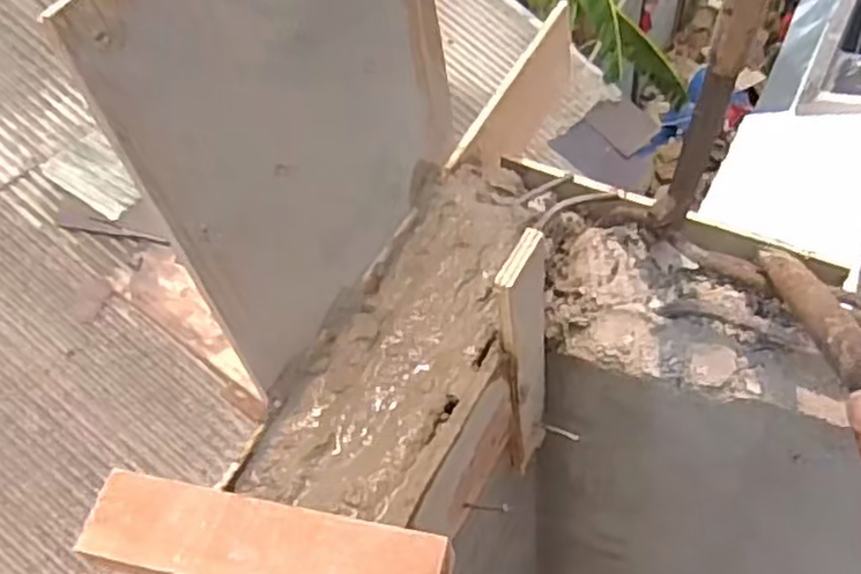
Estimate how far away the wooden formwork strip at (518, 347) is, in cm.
67.5
